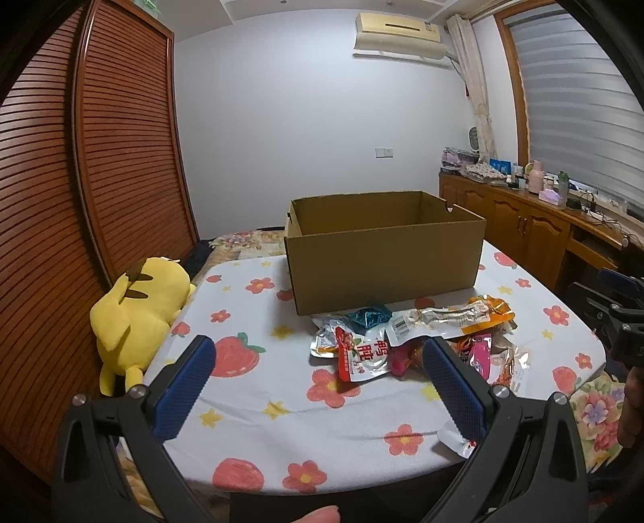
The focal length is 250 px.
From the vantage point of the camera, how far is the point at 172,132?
0.978 metres

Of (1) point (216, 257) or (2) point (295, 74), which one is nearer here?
(1) point (216, 257)

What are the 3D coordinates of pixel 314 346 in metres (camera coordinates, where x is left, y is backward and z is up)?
(0.007, -0.282, -0.095)

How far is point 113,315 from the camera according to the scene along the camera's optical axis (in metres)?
0.468

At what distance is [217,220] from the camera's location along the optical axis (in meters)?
2.219

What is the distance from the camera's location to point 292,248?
1.006 feet

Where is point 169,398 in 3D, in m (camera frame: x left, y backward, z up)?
(0.050, -0.062, -0.044)

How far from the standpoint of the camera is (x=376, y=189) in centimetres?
222.0

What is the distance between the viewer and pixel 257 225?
2285 millimetres

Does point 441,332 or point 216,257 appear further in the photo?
point 216,257

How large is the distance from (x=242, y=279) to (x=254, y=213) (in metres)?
1.883

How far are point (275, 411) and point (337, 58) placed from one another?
243.9cm

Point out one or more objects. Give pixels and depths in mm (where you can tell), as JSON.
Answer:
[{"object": "strawberry-print cloth", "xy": [257, 354], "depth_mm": 294}, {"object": "red-and-white pouch", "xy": [360, 357], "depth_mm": 261}, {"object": "teal packet", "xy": [370, 315], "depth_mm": 316}, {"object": "yellow plush toy", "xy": [137, 309], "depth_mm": 535}, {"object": "open brown cardboard box", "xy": [386, 266], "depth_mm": 331}, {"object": "slatted wooden wardrobe", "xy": [92, 193]}]

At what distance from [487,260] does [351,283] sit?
34.2 cm

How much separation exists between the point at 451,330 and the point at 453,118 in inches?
101.21

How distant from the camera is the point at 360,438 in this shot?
7.19 inches

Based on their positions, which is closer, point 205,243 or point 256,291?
point 256,291

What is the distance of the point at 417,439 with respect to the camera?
171 mm
